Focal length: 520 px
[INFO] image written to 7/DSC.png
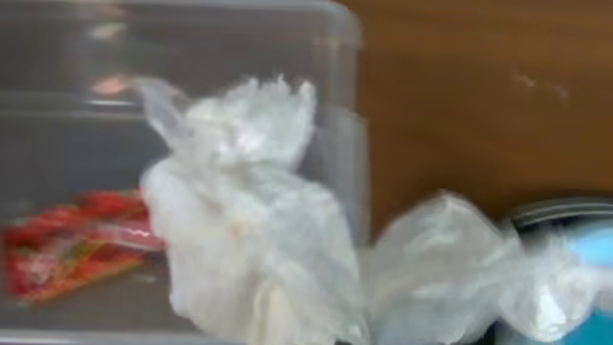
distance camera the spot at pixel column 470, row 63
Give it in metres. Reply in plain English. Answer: Approximately 0.40m.
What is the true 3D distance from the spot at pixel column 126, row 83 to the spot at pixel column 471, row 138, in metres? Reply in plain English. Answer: It comes to 0.24m.
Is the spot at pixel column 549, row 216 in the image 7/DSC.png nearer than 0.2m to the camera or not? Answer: No.
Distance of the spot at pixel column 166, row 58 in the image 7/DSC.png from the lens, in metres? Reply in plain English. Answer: Looks like 0.34m.
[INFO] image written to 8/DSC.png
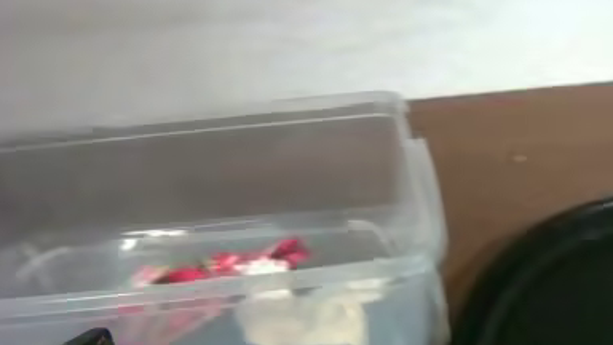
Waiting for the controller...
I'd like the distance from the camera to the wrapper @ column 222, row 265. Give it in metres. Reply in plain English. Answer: I'd estimate 0.35m.
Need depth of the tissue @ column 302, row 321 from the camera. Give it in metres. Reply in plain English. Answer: About 0.27m from the camera.
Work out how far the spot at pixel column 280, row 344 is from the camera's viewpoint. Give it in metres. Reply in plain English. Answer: Roughly 0.28m.
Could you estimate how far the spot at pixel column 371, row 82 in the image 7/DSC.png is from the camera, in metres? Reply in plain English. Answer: Roughly 0.40m.
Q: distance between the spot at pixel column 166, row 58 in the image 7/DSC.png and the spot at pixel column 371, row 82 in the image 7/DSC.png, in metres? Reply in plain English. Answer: Roughly 0.15m.
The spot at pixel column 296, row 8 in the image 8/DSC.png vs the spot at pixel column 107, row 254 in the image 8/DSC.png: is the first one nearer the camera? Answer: No.
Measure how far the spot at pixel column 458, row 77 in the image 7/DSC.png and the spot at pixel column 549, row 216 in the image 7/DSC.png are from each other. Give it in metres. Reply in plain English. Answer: Approximately 0.14m.
